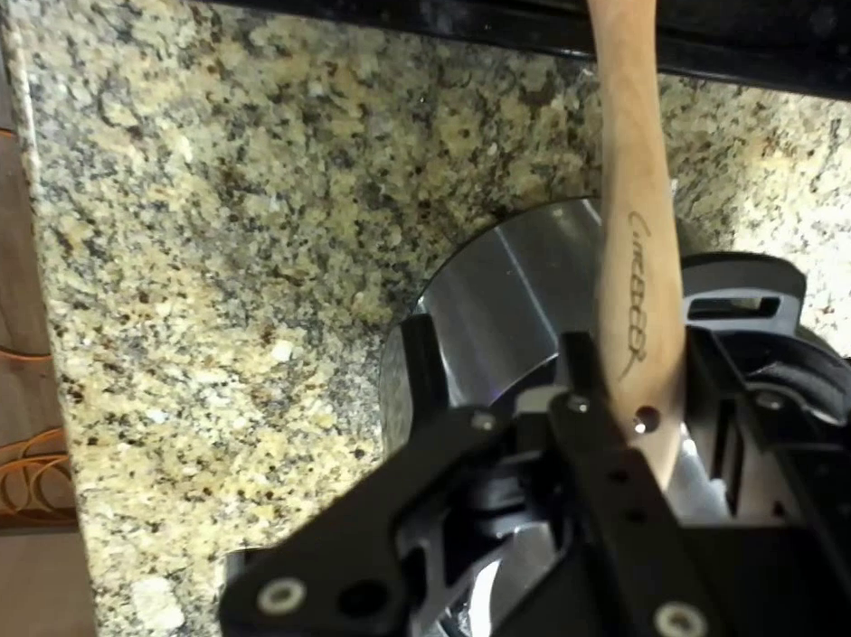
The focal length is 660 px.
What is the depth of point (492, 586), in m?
0.28
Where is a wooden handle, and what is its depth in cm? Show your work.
Pixel: (639, 275)
Edges: (604, 237), (675, 235)
Size in pixels = √((675 - 604)² + (237 - 235)²) = 71 px
Actual size ≈ 1.8 cm
Distance = focal length × actual size / size in pixels = 660 × 1.8 / 71 = 16.7 cm
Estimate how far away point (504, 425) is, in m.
0.12
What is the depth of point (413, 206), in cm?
41.1
